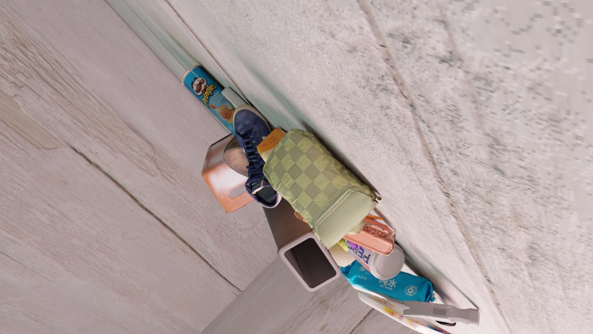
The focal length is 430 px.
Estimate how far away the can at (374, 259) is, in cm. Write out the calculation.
Edges: (348, 251), (404, 255)
Physical span across the line of sight ≈ 11.9 cm
Span in the image = √((404 − 348)² + (255 − 251)²) = 56 px
Distance = focal length × physical span ÷ span in the image = 430 × 11.9 ÷ 56 = 91.4 cm
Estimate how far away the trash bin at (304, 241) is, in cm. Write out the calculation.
Edges: (267, 208), (328, 283)
Physical span across the line of sight ≈ 24.2 cm
Span in the image = √((328 − 267)² + (283 − 208)²) = 97 px
Distance = focal length × physical span ÷ span in the image = 430 × 24.2 ÷ 97 = 107.3 cm
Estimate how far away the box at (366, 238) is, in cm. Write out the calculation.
Edges: (295, 211), (391, 252)
Physical span across the line of sight ≈ 18.1 cm
Span in the image = √((391 − 295)² + (252 − 211)²) = 104 px
Distance = focal length × physical span ÷ span in the image = 430 × 18.1 ÷ 104 = 74.8 cm
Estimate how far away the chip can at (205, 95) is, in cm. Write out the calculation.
Edges: (182, 78), (234, 131)
Physical span across the line of sight ≈ 20.3 cm
Span in the image = √((234 − 182)² + (131 − 78)²) = 74 px
Distance = focal length × physical span ÷ span in the image = 430 × 20.3 ÷ 74 = 118.0 cm
